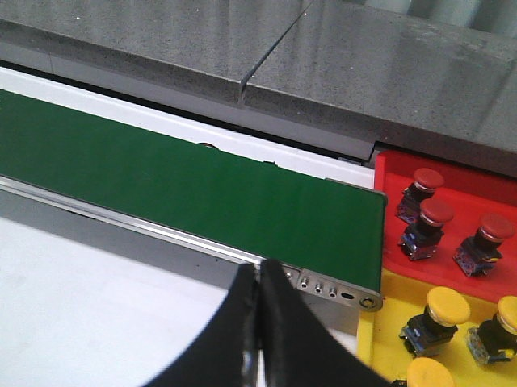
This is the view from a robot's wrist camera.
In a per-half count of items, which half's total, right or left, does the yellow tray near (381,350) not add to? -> left
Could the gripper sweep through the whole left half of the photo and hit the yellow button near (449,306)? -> no
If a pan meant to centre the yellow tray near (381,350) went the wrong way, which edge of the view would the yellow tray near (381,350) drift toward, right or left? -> right
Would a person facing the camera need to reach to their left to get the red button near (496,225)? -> yes
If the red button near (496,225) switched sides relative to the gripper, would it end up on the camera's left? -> yes
